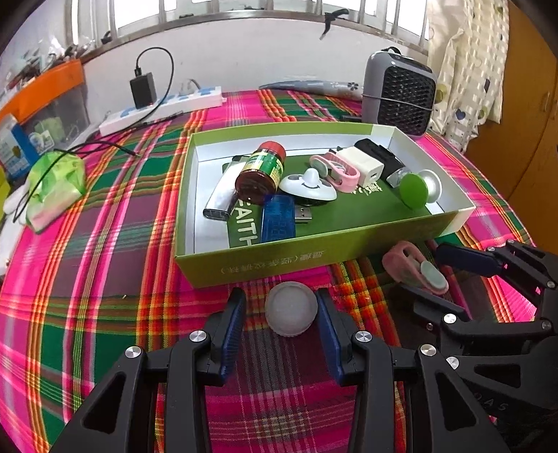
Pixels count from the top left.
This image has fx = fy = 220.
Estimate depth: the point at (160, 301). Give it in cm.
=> 11.9
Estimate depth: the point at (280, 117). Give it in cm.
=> 31.5
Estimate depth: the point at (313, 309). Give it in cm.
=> 10.9
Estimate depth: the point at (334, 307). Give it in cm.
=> 9.7
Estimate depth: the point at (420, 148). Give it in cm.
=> 20.1
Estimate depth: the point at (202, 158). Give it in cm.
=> 21.3
